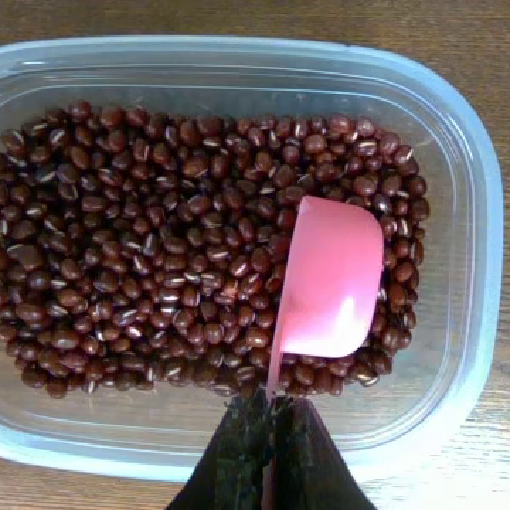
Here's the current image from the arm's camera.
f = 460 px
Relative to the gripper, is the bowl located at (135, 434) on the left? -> yep
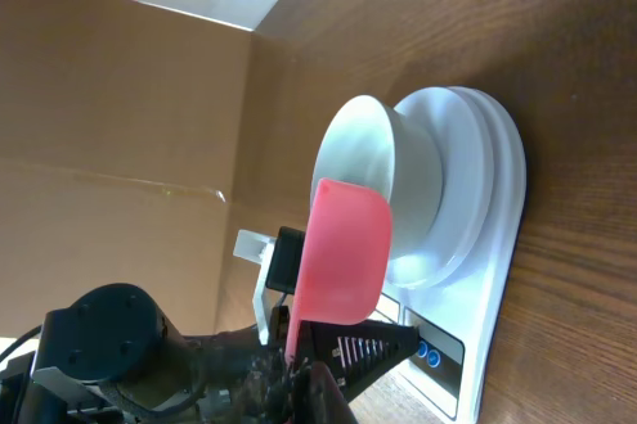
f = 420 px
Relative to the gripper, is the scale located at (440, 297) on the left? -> nope
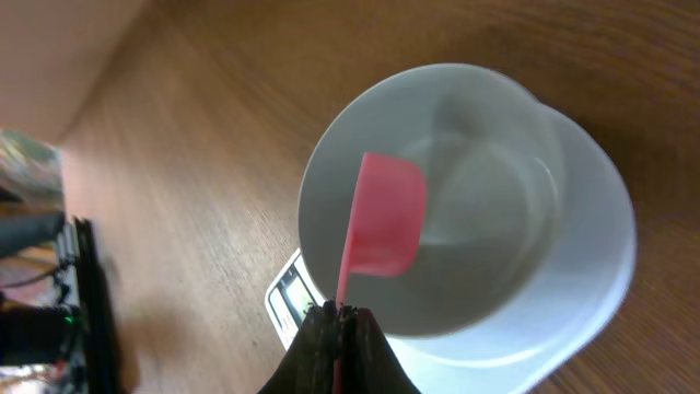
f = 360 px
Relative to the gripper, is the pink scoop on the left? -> nope
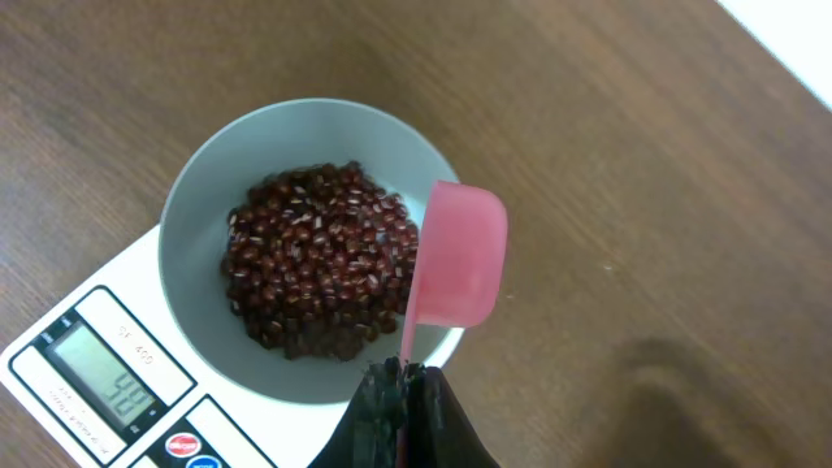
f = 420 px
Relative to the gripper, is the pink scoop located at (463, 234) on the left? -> nope
